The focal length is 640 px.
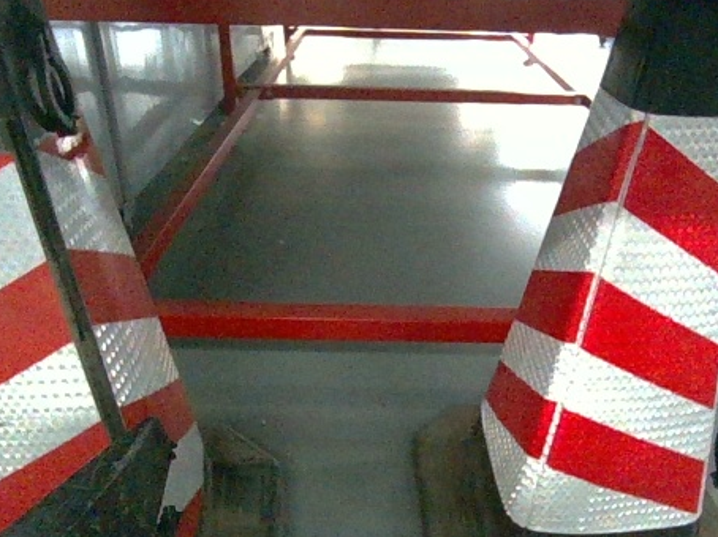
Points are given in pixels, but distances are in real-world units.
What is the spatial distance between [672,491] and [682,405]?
10.0 centimetres

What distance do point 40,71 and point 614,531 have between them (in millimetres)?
620

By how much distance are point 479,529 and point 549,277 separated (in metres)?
0.300

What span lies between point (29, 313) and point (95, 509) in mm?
391

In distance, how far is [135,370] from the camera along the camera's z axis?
0.512m

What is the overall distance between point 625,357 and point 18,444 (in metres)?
0.480

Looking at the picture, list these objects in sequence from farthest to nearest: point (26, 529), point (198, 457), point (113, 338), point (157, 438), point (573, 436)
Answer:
point (198, 457), point (573, 436), point (113, 338), point (157, 438), point (26, 529)

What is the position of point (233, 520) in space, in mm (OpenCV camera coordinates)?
(-133, 268, 671)

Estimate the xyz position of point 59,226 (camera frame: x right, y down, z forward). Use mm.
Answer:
(-189, -26, 415)

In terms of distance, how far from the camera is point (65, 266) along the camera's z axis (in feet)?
1.382

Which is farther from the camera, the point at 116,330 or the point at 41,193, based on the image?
the point at 116,330

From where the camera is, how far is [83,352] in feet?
1.458

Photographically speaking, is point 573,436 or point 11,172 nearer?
point 11,172

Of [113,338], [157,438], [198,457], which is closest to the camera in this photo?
[157,438]

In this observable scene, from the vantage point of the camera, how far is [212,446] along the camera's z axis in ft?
2.508

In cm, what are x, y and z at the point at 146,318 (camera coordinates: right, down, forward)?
(-18.1, 4.3, 55.4)

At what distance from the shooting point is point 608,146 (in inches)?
19.92

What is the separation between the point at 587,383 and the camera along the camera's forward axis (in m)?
0.548

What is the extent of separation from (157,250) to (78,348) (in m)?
0.662

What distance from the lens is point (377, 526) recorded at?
72.9cm

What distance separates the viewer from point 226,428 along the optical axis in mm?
798

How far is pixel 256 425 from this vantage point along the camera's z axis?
0.878 metres

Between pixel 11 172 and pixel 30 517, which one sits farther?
pixel 11 172
